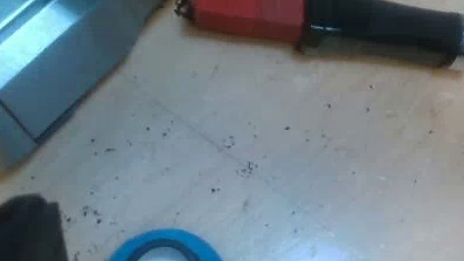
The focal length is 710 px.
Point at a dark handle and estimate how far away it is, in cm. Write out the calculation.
Pixel: (386, 28)
Edges: (305, 11), (460, 37)
Size in pixels = sqrt((460 - 305)**2 + (37 - 11)**2) = 157 px
Real size ~ 7.1 cm
Depth = focal length * real size / size in pixels = 710 * 7.1 / 157 = 32.1 cm
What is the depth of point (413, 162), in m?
0.31
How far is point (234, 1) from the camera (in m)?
0.30
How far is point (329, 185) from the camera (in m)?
0.30
